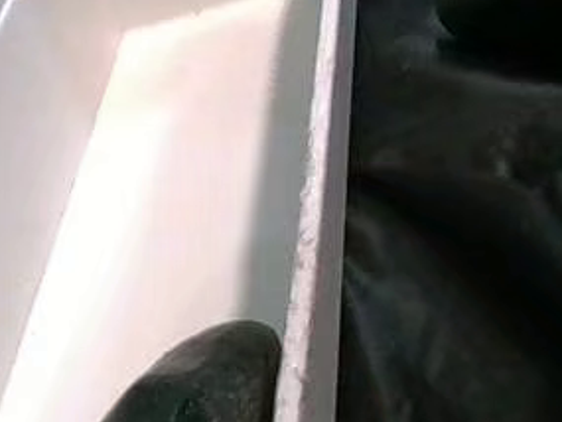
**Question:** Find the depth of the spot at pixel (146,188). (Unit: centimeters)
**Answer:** 17.1

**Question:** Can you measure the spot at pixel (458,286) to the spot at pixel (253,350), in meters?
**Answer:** 0.050

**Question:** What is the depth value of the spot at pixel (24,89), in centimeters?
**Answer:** 16.4

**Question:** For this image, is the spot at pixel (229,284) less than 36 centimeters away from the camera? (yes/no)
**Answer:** Yes.

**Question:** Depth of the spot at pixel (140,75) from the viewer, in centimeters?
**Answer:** 19.7

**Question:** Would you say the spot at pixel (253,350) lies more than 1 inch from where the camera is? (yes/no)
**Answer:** Yes.

